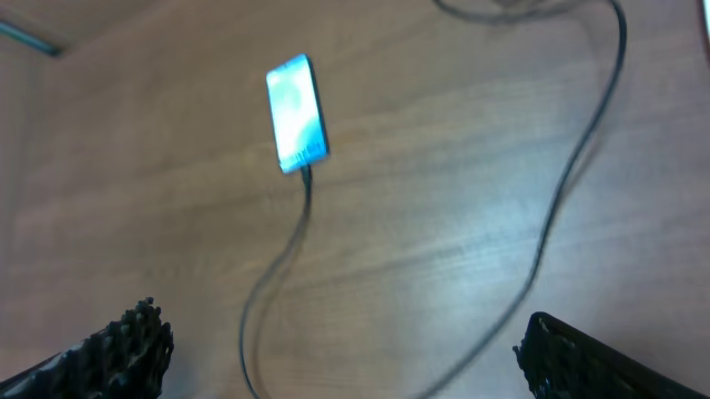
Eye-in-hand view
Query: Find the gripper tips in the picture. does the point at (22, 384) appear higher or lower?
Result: lower
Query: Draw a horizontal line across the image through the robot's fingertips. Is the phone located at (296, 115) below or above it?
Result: above
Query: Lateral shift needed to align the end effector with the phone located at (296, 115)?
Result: 78 millimetres left
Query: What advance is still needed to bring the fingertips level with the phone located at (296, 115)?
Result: 418 millimetres
